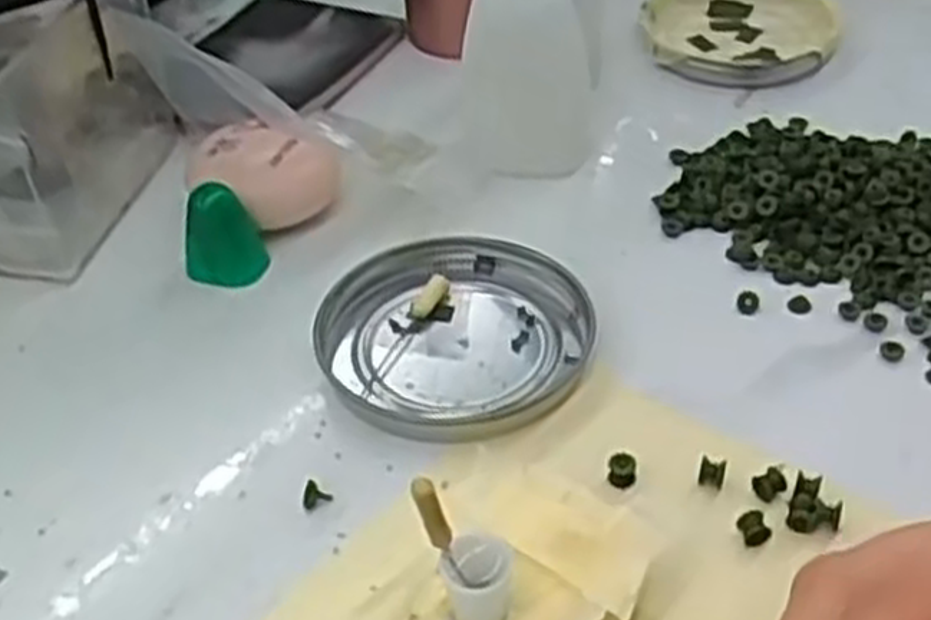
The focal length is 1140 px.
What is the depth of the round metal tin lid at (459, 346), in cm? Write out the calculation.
Edge pixels: (311, 339), (596, 339)
Real span ≈ 8.4 cm
Span in the image = 596 − 311 = 285 px
Distance = focal length × real span / span in the image = 1140 × 8.4 / 285 = 33.6 cm
